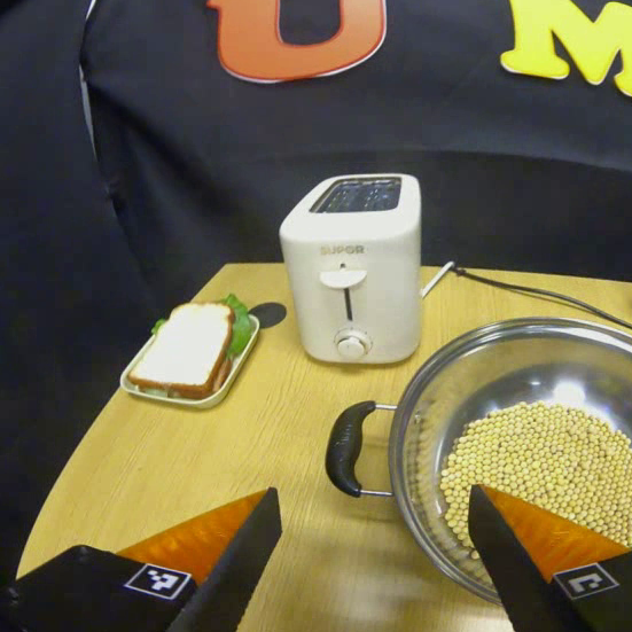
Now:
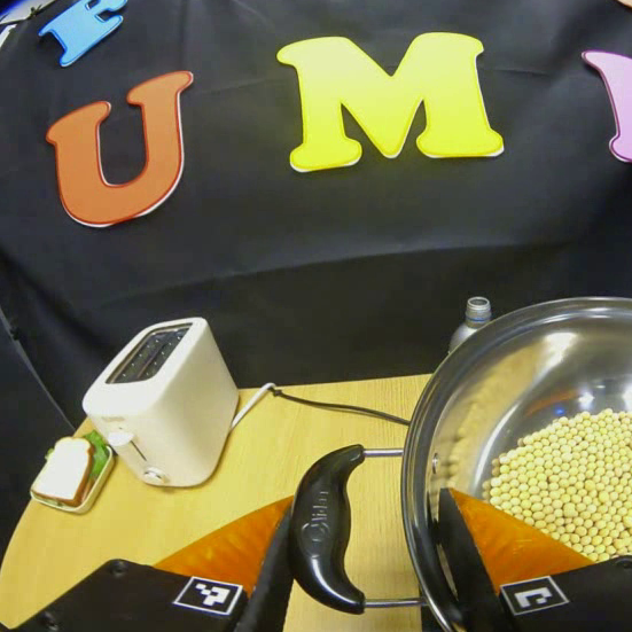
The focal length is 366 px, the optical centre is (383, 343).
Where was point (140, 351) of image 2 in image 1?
[334, 195]
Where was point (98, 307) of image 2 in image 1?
[241, 164]
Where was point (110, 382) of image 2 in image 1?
[318, 212]
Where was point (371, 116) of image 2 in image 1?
[577, 46]
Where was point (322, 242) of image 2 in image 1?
[520, 139]
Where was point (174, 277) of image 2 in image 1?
[347, 141]
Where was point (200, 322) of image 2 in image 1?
[408, 178]
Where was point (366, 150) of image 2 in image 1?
[572, 71]
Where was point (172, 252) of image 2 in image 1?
[353, 117]
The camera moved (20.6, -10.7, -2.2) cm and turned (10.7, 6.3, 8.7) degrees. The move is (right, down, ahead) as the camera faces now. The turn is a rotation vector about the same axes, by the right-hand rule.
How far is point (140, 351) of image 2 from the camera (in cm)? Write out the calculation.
In image 1: (334, 195)
Lens distortion: too large to triangulate
Depth by eye ≈ 39.4 cm
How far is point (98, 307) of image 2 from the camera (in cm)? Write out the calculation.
In image 1: (241, 164)
Lens distortion: too large to triangulate
Depth by eye ≈ 53.9 cm
